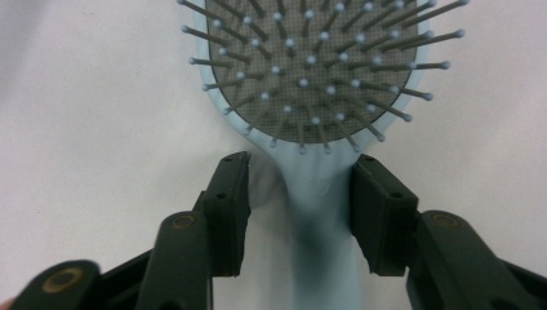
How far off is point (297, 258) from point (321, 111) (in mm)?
48

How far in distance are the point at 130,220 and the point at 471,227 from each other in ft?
0.387

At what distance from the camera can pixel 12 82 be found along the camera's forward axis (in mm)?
109

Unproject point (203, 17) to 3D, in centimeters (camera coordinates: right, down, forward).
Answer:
(-2.0, -3.9, 8.0)

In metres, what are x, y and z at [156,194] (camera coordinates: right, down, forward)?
(-0.048, 0.016, 0.116)

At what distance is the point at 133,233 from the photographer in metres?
0.118

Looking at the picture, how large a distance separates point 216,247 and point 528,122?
13.1 cm

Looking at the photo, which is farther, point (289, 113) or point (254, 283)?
point (254, 283)

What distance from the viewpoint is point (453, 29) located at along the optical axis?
108 millimetres

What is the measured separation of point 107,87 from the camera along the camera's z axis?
110 mm

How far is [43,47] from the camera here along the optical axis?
0.107 m

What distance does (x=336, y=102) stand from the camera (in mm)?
80

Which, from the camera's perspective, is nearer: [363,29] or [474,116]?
[363,29]

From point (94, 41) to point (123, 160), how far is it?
0.155 ft

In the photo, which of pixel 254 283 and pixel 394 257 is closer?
pixel 394 257

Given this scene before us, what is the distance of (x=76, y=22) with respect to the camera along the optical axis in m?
0.106

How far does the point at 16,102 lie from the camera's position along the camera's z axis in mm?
110

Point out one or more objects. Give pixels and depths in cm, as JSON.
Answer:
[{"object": "hairbrush", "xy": [310, 63], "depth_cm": 7.7}]
